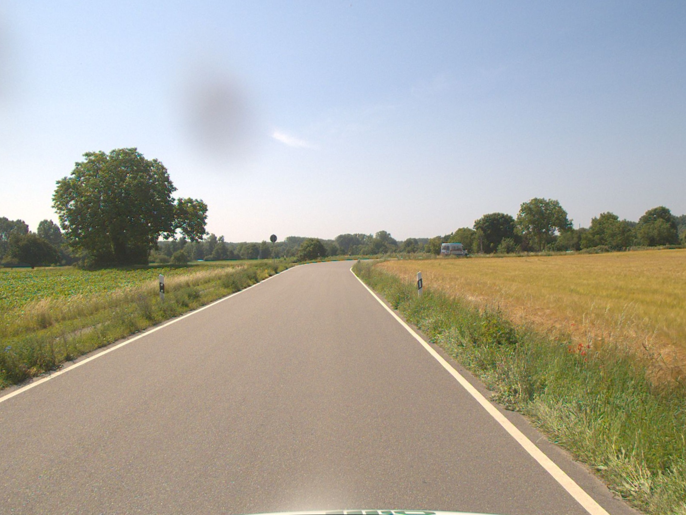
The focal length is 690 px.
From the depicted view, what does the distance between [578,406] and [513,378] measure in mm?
1656

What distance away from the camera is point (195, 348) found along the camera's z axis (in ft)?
38.2

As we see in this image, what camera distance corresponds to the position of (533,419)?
21.7ft

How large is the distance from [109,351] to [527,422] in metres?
7.57

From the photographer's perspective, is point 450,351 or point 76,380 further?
point 450,351

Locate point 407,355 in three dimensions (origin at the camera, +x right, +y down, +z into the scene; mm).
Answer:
(1009, 1450, 10740)

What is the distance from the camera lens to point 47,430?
641cm

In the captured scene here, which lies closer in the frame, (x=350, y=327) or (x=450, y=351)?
(x=450, y=351)

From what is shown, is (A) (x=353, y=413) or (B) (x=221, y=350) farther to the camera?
(B) (x=221, y=350)

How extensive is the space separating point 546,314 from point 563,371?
7.22 meters

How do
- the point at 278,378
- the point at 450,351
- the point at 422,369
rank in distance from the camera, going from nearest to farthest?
the point at 278,378 → the point at 422,369 → the point at 450,351

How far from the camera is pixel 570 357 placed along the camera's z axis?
834 cm

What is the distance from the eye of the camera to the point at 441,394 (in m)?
7.77

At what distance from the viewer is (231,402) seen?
7.34 meters

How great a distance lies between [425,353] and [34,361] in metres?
5.82

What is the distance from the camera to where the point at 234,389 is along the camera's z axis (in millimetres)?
8007

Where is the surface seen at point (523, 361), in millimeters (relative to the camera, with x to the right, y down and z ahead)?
(2117, 1166, 8135)

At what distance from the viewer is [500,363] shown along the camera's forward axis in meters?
8.55

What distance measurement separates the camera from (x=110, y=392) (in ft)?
26.4

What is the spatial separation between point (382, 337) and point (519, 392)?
5646mm

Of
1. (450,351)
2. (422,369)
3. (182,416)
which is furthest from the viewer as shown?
(450,351)

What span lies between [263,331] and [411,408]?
7364 mm

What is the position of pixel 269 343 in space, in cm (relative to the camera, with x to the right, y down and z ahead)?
(-127, 143, 1203)
